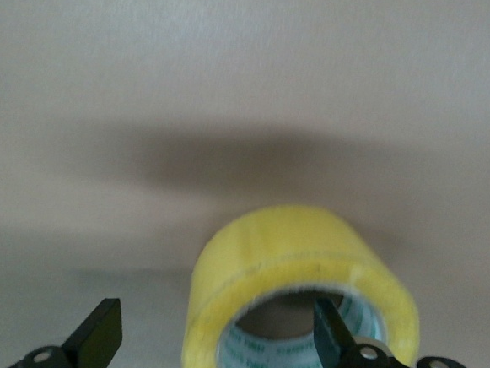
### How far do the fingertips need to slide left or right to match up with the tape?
right by 2.7 cm

